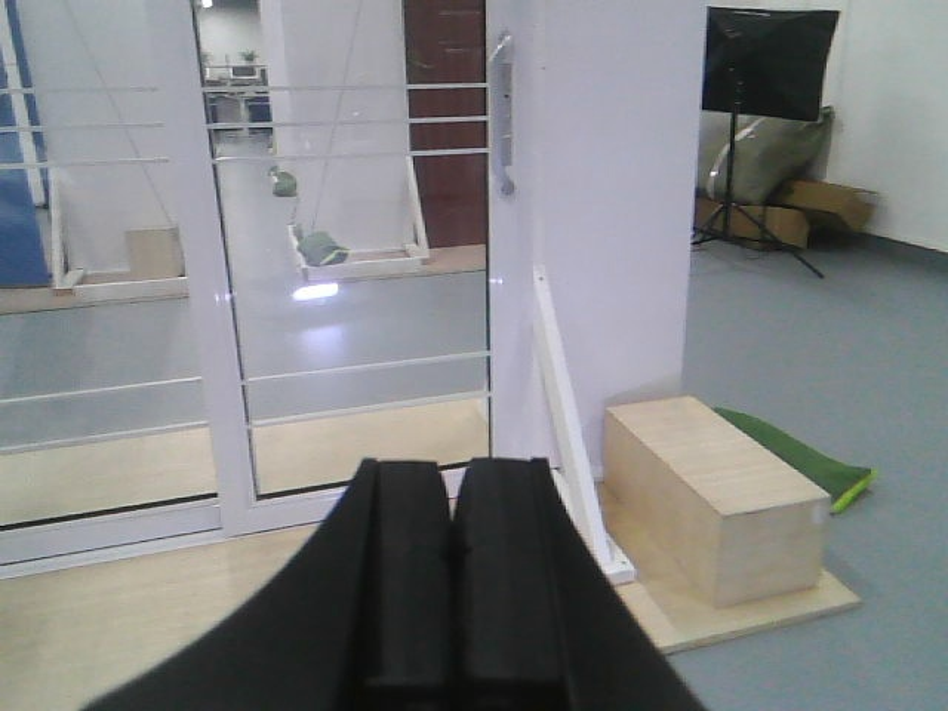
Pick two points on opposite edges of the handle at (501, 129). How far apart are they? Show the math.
Real size ≈ 31.8 cm
Opposite edges: (501, 33), (502, 194)
Apparent size = √((502 - 501)² + (194 - 33)²) = 161 px
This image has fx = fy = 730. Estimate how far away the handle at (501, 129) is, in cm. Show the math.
Depth = focal length × real size / apparent size = 730 × 31.8 / 161 = 144.2 cm
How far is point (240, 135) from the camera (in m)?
1.408
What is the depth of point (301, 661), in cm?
7.3
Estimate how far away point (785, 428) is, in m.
2.130
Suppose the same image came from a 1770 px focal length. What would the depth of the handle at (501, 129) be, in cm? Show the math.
Depth = focal length × real size / apparent size = 1770 × 31.8 / 161 = 349.6 cm
